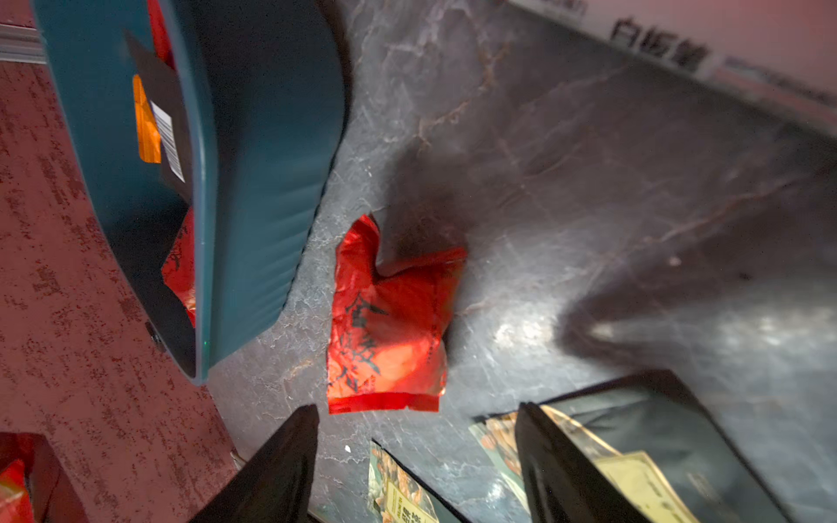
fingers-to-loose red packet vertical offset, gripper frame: up 23 mm
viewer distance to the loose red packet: 101 mm
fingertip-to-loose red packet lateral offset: left 9 mm
